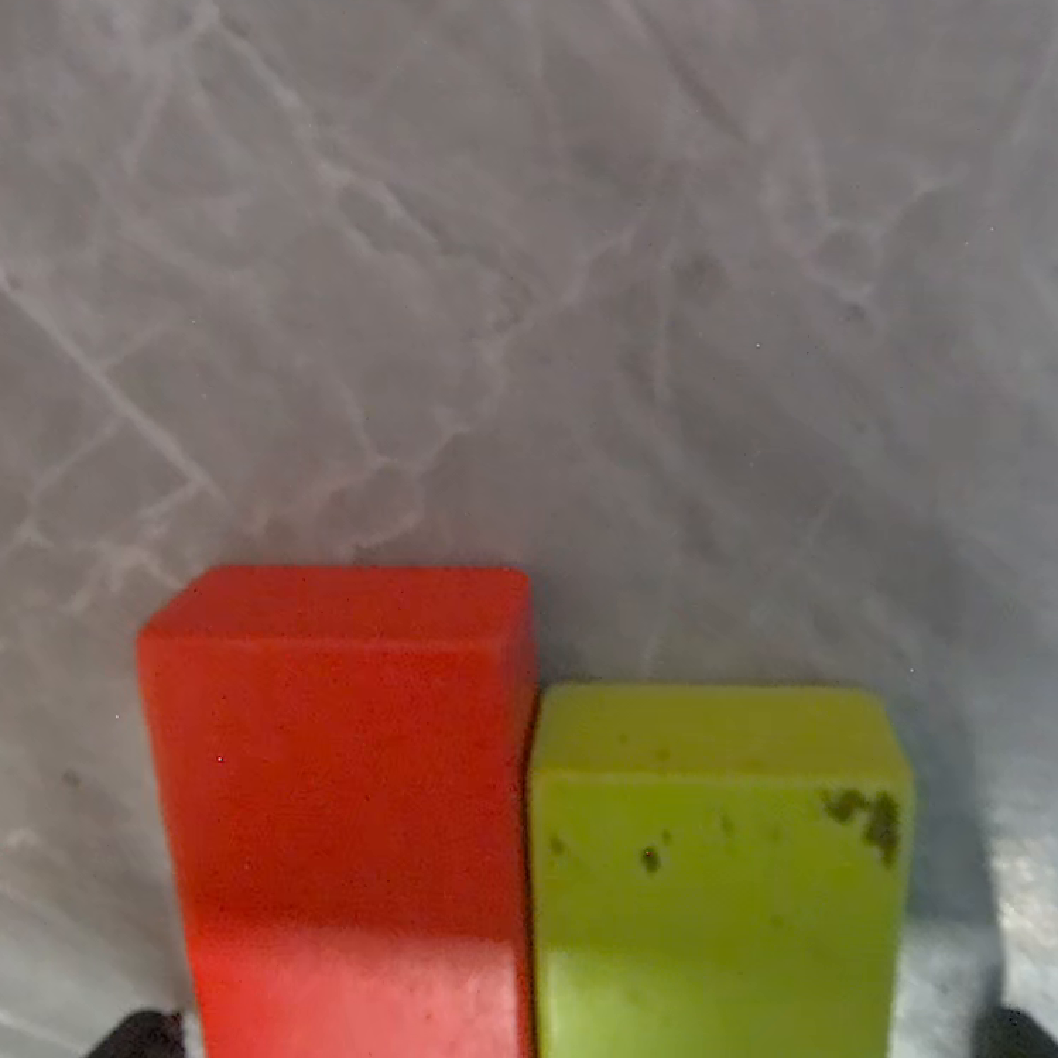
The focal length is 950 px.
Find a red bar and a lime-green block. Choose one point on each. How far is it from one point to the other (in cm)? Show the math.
Red bar: pixel (335, 691), depth ≈ 7.3 cm
Lime-green block: pixel (721, 808), depth ≈ 7.3 cm
Offset in the image plane ≈ 3.1 cm
Depth offset = 7.3 − 7.3 = 0.0 cm
Total distance = √(offset in the image plane² + depth offset²) = √(3.1² + 0.0²) = 3.1 cm
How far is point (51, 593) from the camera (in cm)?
8.9
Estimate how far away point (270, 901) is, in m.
0.08
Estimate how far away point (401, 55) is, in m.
0.07
